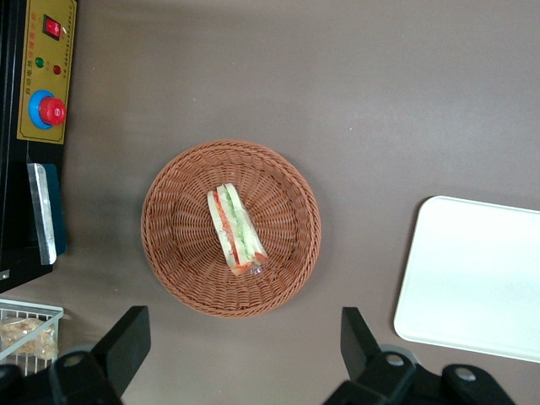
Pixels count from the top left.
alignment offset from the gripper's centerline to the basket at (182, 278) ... Left by 0.142 metres, down by 0.138 metres
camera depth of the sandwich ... 0.499 metres
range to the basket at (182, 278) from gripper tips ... 0.438 metres
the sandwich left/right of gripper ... Left
